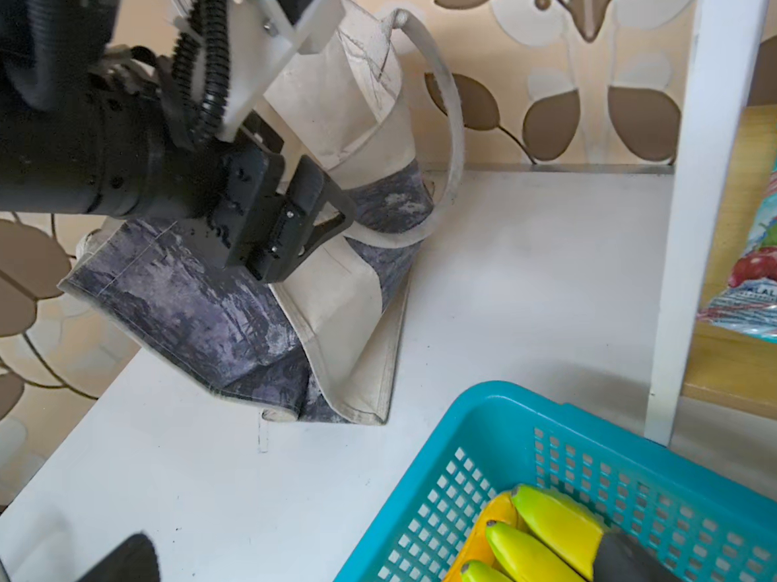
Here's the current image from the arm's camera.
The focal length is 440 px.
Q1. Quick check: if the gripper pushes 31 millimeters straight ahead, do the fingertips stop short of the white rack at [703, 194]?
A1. yep

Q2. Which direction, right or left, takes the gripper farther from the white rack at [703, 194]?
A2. left

